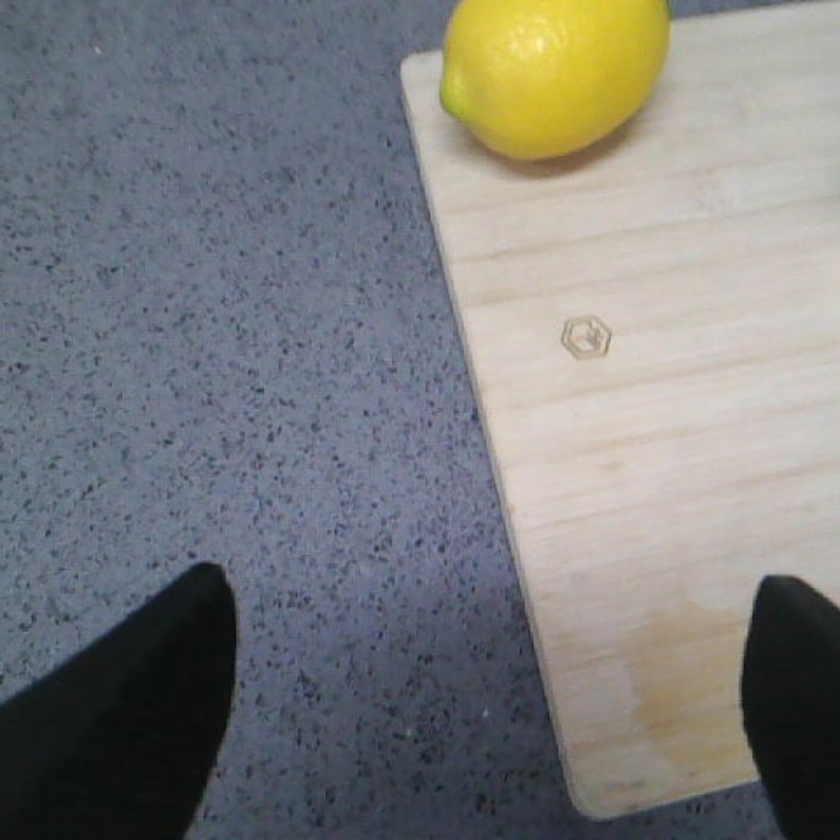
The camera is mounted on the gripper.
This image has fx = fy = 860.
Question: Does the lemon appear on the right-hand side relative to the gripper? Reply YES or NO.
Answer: YES.

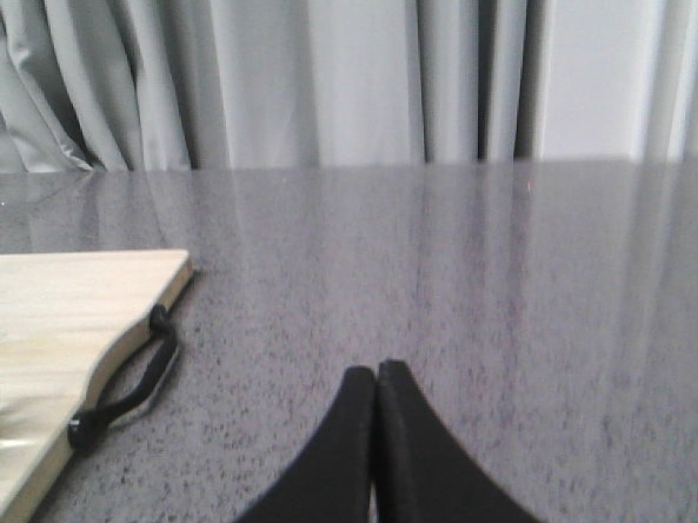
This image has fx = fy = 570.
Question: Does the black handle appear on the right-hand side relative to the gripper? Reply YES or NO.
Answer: NO.

